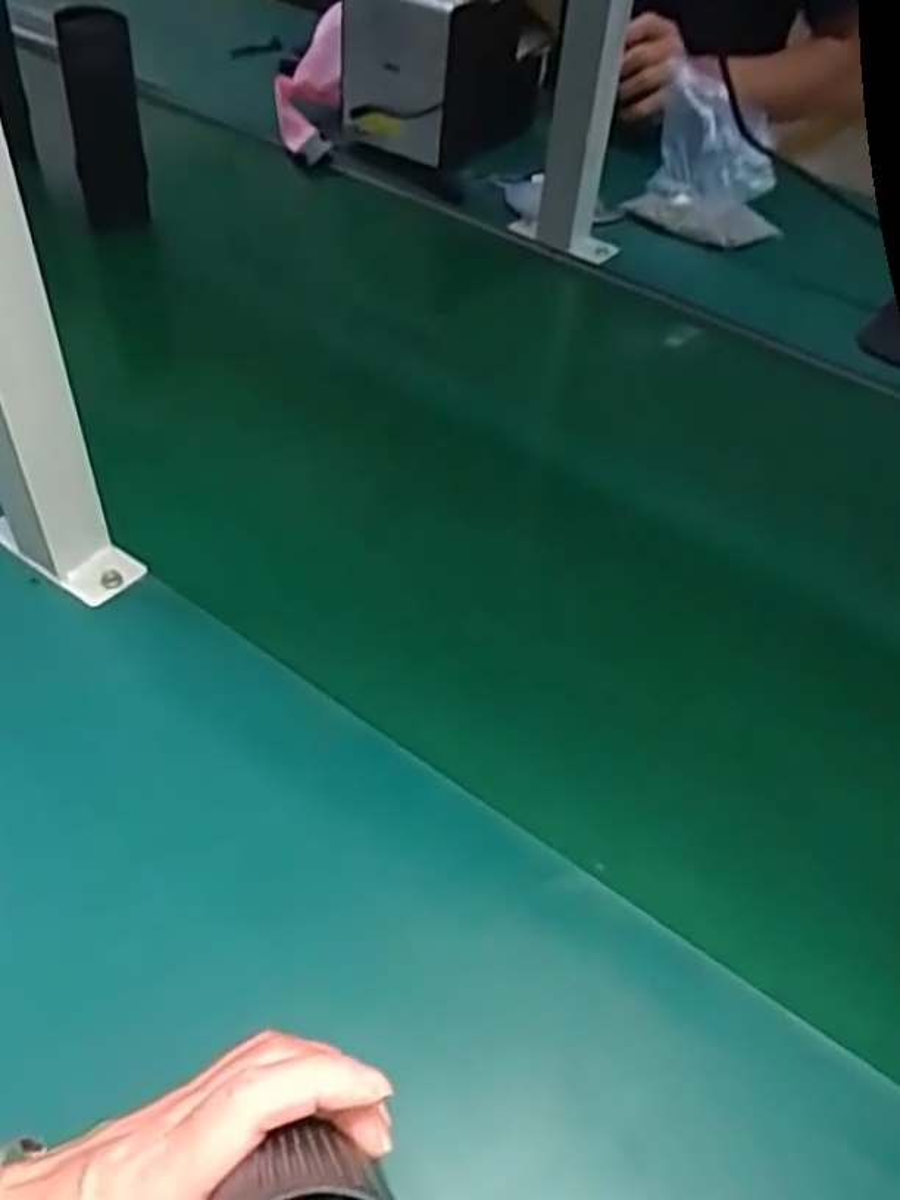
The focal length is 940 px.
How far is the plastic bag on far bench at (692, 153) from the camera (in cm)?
86.4
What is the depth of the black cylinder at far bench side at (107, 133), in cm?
80.5
